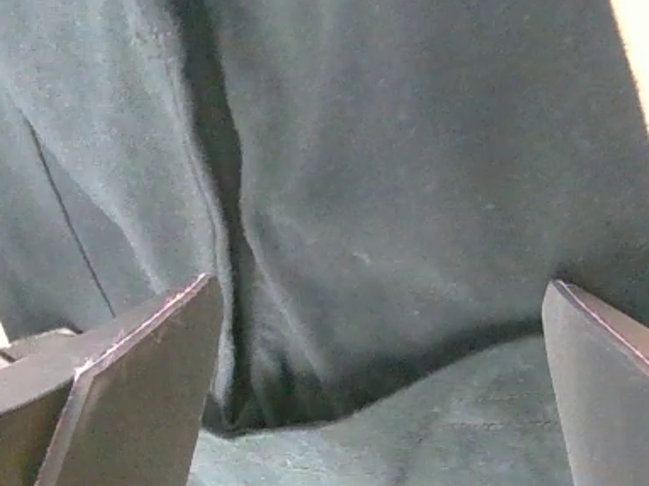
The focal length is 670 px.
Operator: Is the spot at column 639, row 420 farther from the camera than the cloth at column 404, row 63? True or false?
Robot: False.
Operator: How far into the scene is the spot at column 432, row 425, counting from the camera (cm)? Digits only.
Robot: 17.9
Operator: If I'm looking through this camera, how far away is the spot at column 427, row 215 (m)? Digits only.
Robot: 0.153
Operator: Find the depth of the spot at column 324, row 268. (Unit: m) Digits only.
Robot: 0.175
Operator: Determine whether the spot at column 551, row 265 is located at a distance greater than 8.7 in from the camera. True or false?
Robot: False.
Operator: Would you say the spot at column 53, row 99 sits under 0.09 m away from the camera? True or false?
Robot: False.
